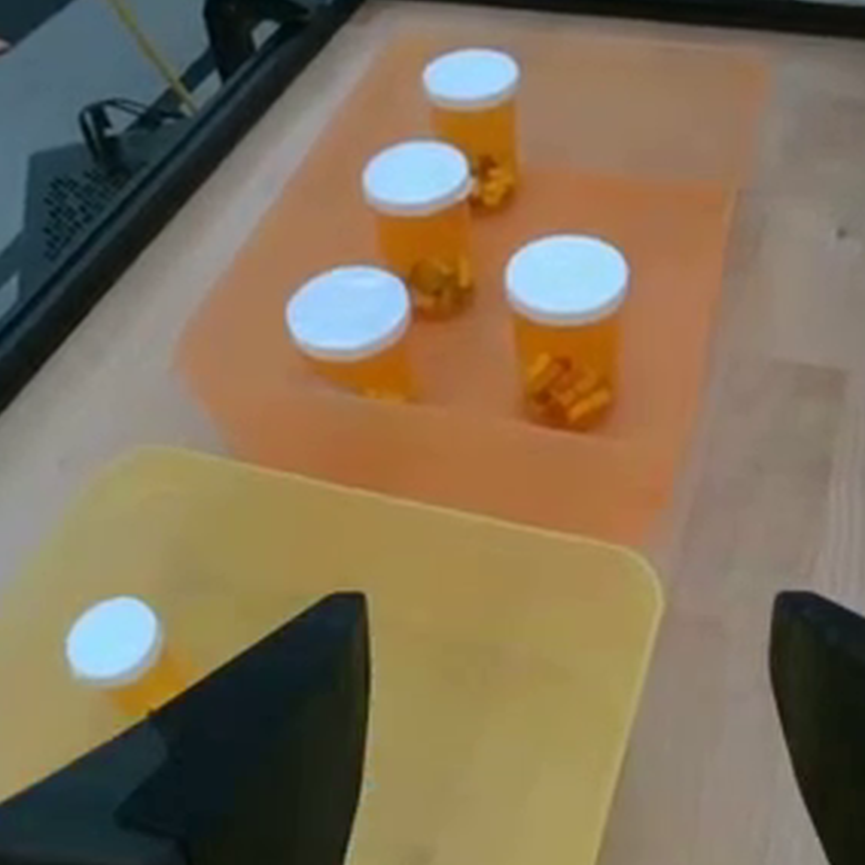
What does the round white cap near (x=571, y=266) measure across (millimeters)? 43 millimeters.
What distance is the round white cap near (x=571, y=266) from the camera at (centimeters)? 36.4 centimeters.
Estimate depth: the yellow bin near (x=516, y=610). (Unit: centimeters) 32.8 centimeters.
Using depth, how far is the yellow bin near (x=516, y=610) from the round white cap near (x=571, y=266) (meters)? 0.129 meters.
